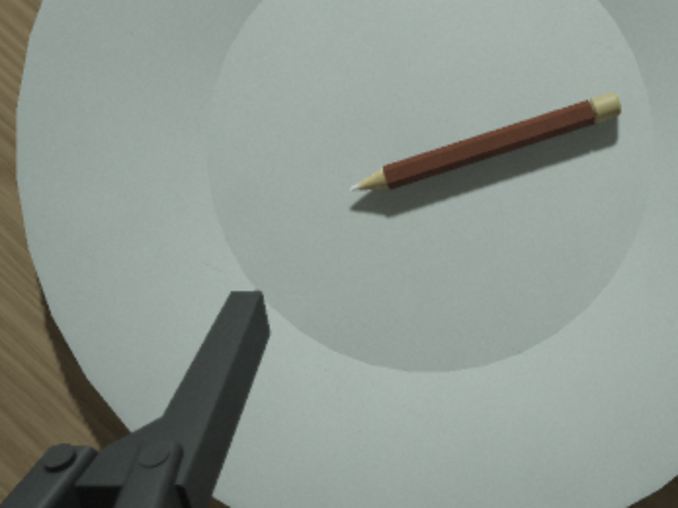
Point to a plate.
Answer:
(395, 30)

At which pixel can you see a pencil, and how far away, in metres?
[493,143], 0.212 metres

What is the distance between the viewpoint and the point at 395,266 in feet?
0.752

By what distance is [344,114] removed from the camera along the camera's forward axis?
22.9 cm

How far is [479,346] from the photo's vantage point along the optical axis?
22.5cm

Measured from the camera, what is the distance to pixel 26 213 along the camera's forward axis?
0.787 feet

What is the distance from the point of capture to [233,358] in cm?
14.4
